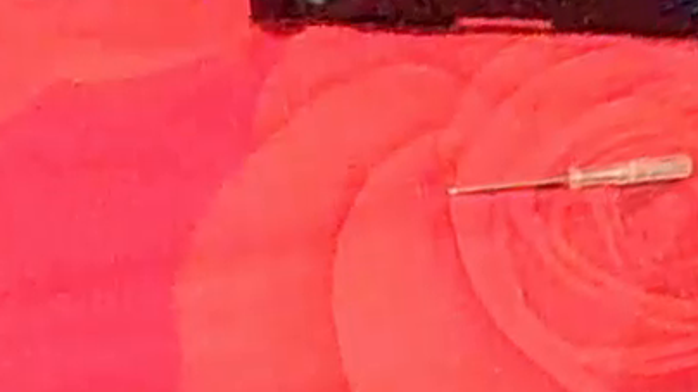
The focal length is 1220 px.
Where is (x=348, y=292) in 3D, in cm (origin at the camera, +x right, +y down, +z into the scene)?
(0.0, 3.3, 41.2)

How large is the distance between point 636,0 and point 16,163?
239 mm

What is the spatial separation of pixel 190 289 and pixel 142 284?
17 mm

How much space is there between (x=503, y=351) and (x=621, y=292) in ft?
0.158

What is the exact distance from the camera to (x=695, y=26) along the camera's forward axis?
0.467 meters

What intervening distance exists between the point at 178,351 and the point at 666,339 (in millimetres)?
165

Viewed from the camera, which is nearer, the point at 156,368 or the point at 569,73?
the point at 156,368

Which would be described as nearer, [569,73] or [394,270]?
[394,270]

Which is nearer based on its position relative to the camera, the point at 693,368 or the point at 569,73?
the point at 693,368

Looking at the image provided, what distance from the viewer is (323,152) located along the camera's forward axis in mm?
436

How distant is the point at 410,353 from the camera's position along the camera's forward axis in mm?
404

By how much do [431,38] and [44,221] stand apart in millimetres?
157

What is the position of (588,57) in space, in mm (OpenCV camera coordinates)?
(92, -53, 462)

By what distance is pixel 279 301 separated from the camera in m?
0.411

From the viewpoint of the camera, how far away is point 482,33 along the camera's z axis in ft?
1.523

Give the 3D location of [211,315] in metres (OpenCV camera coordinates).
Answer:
(-0.046, 0.040, 0.410)

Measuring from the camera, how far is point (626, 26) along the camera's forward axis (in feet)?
1.542

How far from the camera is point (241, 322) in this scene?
409 mm

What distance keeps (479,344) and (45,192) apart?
6.31 inches

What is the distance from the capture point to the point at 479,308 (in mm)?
413

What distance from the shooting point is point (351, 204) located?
42.6 cm
